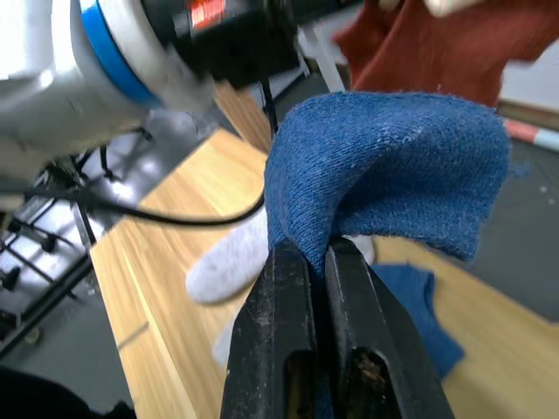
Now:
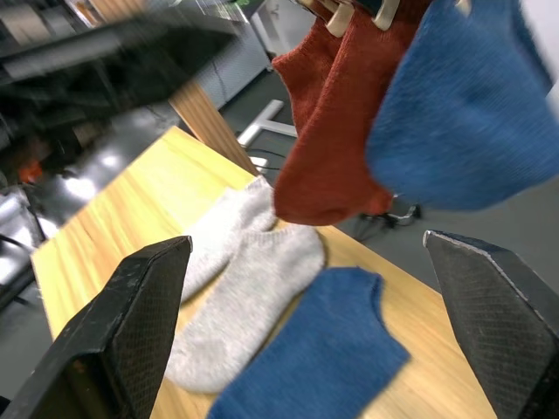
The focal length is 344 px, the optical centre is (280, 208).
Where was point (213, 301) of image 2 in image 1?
hidden
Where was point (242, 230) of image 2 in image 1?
hidden
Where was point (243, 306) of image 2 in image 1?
hidden
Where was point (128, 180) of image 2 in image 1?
[177, 180]
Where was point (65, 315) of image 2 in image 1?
[121, 305]
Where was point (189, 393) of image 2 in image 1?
hidden
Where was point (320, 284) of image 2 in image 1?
hidden
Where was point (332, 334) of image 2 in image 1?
hidden
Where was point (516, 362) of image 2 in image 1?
on the gripper
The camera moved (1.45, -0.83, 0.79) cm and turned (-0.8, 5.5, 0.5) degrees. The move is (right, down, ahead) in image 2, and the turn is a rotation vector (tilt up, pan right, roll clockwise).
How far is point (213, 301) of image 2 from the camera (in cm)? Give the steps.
Same point in image 1: hidden, so can't triangulate
Depth ≈ 31.6 cm
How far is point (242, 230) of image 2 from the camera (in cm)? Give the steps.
Same point in image 1: hidden, so can't triangulate
Depth ≈ 35.1 cm
